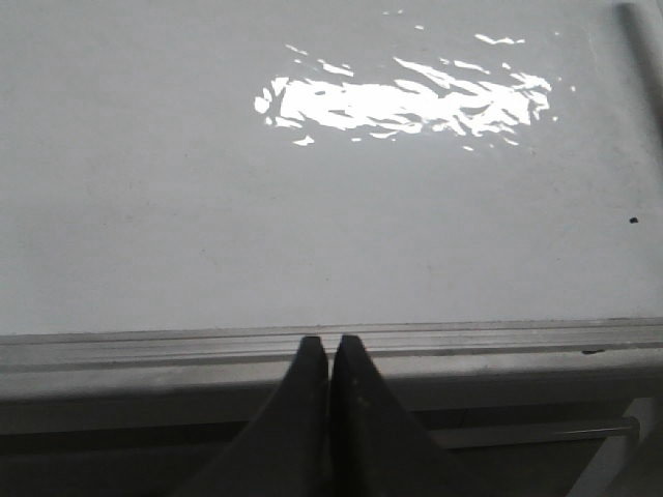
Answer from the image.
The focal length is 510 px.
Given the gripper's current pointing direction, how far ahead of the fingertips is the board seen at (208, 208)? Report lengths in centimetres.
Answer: 7.0cm
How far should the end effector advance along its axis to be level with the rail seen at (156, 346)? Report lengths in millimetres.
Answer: 44mm
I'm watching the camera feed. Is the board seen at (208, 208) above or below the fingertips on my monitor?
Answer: above
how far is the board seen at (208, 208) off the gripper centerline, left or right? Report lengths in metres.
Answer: 0.041m left
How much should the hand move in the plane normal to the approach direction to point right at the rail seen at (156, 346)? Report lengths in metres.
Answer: 0.055m left and 0.021m down
